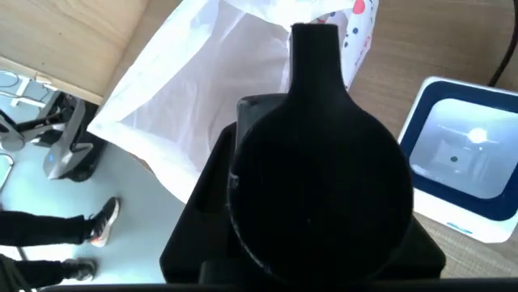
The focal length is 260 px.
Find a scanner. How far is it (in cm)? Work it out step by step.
Pixel: (462, 169)
Opposite edges: (458, 81), (458, 231)
Apparent size = 231 - 81 = 150 px
True size ~ 11.7 cm
Depth = focal length * true size / apparent size = 260 * 11.7 / 150 = 20.3 cm
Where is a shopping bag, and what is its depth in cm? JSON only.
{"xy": [201, 96], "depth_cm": 39.4}
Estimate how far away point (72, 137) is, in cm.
156.3
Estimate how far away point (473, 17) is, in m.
0.278
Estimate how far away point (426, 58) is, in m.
0.290
